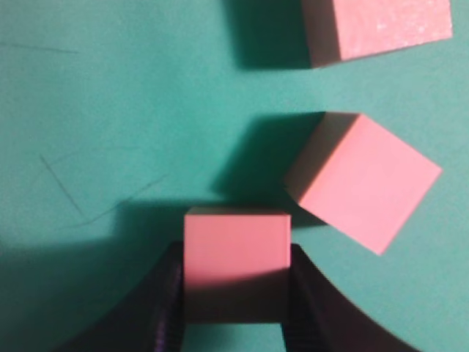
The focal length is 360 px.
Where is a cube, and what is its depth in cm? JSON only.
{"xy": [355, 176], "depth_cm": 9.9}
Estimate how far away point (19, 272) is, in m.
0.13
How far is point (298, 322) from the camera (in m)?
0.10
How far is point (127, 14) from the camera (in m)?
0.12
